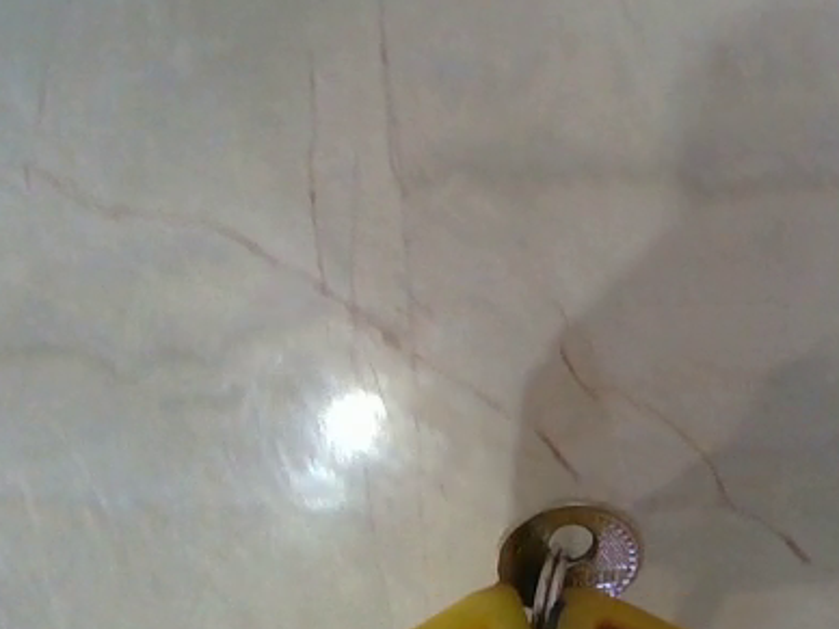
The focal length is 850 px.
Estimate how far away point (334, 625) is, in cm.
10.5
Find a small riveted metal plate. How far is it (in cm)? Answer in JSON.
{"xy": [602, 547], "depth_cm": 9.6}
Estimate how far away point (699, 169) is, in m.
0.083
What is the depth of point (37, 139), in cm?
9.5
